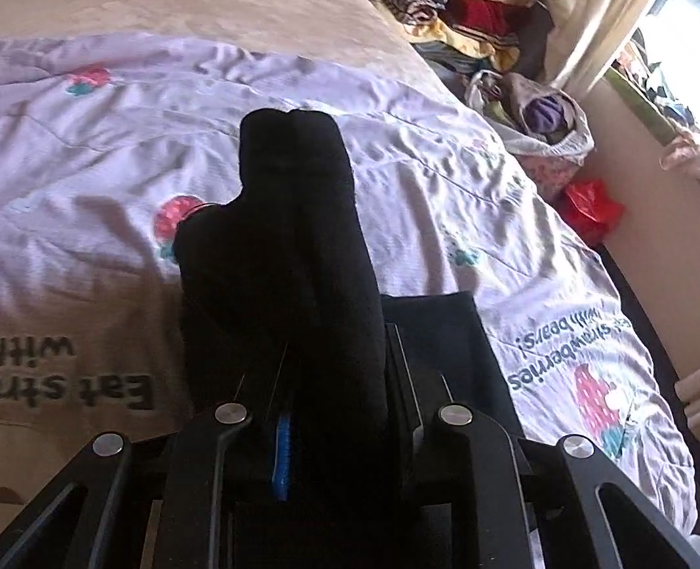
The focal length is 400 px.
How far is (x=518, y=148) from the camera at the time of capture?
4.280 ft

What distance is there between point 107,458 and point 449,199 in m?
0.488

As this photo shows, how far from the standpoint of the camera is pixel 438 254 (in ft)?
1.328

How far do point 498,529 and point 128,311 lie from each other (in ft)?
0.865

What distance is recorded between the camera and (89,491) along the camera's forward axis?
0.181ft

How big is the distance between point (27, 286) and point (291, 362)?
239 mm

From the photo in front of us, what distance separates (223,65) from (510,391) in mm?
514

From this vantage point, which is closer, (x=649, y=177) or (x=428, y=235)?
(x=428, y=235)

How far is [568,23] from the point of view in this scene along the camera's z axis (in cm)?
128.2

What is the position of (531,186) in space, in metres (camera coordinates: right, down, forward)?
(0.305, -0.158, 0.615)

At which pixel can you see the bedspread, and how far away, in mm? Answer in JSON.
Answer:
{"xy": [13, 190], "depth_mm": 245}

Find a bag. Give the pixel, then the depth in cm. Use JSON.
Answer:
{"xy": [545, 118], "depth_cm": 130.4}

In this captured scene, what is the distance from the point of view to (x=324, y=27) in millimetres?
751

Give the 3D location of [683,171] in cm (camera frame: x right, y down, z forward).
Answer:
(132.8, -39.8, 114.2)

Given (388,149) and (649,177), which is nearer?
(388,149)

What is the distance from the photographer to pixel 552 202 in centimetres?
147.0

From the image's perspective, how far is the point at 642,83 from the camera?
1.346m

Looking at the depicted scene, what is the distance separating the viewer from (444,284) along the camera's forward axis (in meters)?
0.385

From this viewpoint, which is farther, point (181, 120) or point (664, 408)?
point (664, 408)
